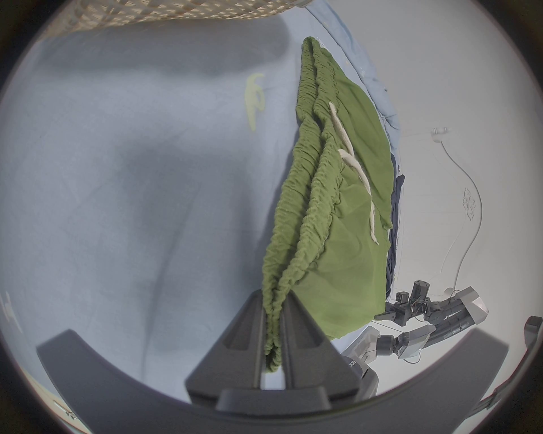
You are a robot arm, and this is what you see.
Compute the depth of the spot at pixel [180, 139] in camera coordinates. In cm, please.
6.5 cm.
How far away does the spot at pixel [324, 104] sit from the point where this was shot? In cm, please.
12.1 cm.
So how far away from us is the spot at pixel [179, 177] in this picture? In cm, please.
6.7 cm.
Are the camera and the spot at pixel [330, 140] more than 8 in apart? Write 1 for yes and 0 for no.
0
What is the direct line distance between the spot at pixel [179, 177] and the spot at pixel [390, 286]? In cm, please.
81.6 cm.
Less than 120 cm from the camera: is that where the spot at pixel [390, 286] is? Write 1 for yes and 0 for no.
1
